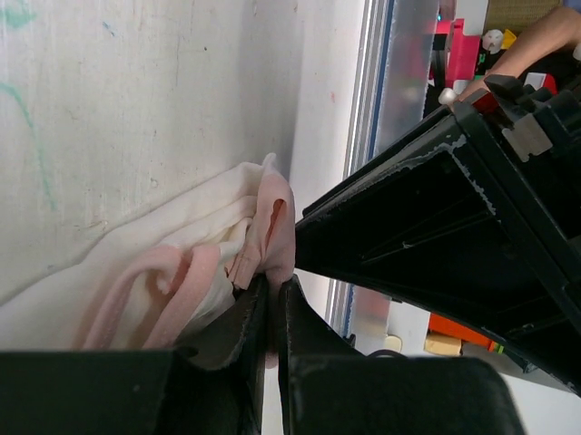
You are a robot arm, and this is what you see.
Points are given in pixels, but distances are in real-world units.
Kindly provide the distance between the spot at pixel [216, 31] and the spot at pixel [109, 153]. Just about 0.052 meters.
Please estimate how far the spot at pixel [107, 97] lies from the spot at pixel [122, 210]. Looks like 0.025 meters.
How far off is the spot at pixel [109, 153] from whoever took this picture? Depth: 0.077 meters.
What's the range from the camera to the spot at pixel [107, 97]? The spot at pixel [107, 97] sits about 0.074 meters away.
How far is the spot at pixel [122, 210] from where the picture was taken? Maybe 0.083 meters.
